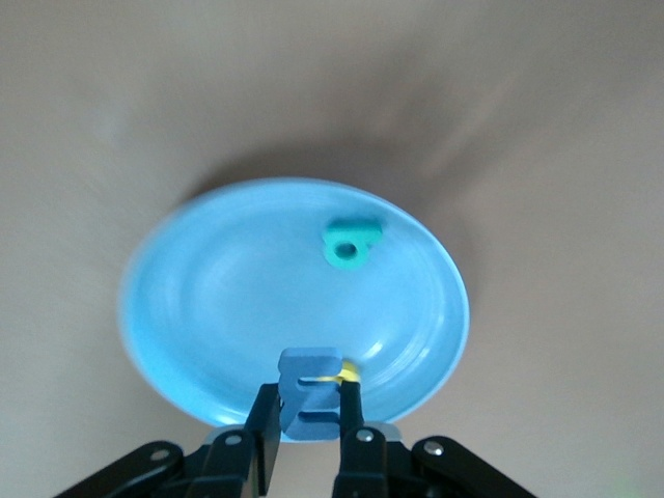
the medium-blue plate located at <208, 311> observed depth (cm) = 24.6
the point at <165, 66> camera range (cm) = 17.8
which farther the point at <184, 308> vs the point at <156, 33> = point at <184, 308>
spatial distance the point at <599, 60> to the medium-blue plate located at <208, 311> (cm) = 24.3
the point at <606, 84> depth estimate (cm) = 18.9
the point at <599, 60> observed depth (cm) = 18.3
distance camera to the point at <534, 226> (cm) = 22.8
